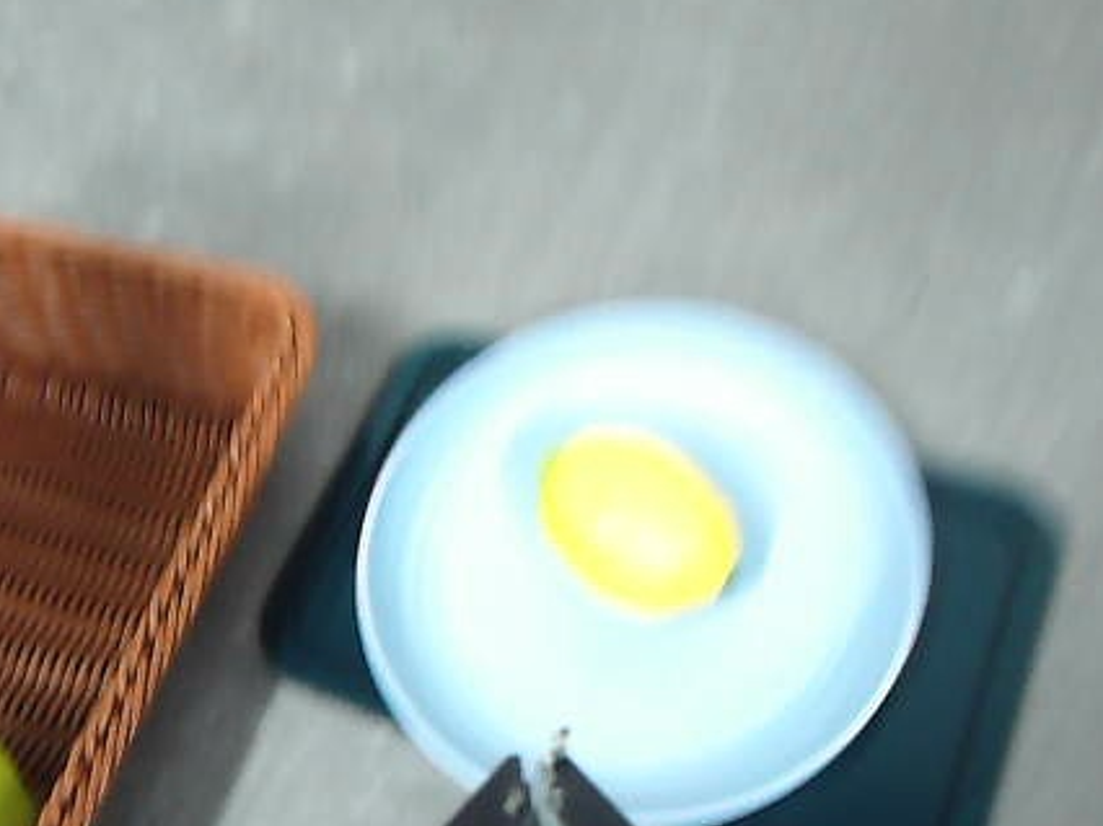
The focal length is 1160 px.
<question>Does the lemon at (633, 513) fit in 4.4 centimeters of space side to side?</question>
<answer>no</answer>
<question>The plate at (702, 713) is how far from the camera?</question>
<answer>40.2 centimeters or so.</answer>
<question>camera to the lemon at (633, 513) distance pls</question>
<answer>37.9 centimeters.</answer>
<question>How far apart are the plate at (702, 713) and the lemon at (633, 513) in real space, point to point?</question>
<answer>I get 7.6 centimeters.</answer>
